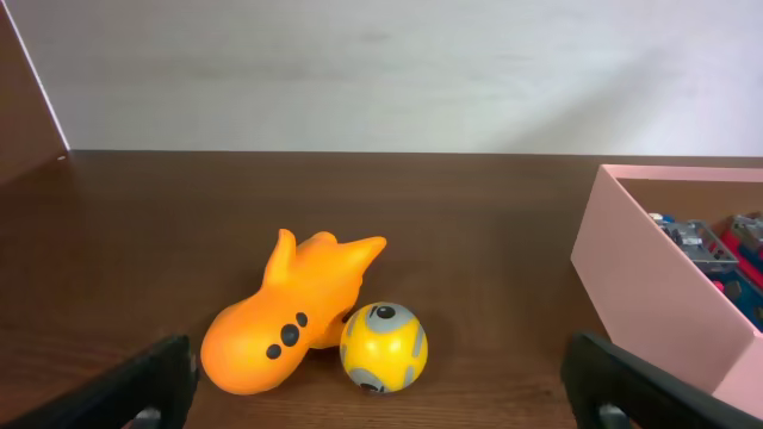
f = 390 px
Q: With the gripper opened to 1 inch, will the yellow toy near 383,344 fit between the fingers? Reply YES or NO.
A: NO.
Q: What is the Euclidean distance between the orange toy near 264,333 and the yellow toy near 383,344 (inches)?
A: Roughly 2.9 inches.
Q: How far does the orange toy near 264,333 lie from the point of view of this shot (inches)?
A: Roughly 9.3 inches.
